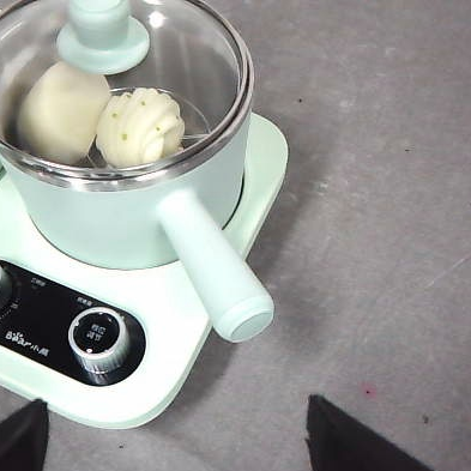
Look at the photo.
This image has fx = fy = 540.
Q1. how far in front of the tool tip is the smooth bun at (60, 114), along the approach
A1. 0.237 metres.

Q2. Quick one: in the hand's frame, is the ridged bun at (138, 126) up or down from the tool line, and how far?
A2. Up: 0.044 metres.

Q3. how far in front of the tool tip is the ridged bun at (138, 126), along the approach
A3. 0.231 metres.

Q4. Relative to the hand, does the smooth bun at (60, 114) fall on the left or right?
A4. Left.

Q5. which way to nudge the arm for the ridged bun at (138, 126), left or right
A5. Left.

